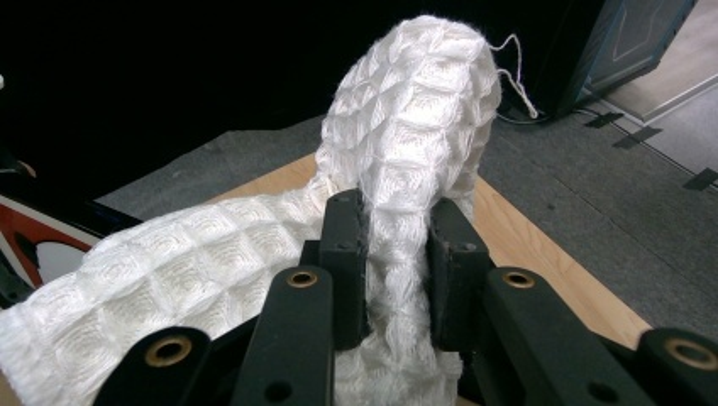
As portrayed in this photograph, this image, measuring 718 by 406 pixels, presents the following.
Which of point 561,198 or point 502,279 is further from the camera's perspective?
point 561,198

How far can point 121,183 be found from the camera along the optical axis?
1251 mm

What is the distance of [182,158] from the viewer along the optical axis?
4.474 ft

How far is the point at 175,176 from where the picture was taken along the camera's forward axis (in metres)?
1.32

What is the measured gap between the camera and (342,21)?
3.918 ft

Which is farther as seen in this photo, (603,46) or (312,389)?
(603,46)

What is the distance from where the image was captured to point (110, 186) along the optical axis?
4.051 ft

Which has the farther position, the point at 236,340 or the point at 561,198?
the point at 561,198

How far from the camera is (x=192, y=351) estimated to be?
0.06 meters

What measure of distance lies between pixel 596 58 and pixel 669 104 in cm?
51.1

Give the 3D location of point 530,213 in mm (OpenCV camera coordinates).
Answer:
(585, 34, 1230)

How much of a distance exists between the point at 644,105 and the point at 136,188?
6.626ft

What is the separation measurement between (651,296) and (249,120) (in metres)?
1.39

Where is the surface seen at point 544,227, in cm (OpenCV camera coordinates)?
(61.2, 7.7, 119.1)

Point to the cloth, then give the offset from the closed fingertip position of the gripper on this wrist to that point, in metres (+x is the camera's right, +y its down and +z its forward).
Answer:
(407, 159), offset (0.003, -0.019, -0.024)

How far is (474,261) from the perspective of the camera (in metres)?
0.08

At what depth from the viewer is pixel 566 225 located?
118.9 cm

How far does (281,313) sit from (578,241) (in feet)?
4.28
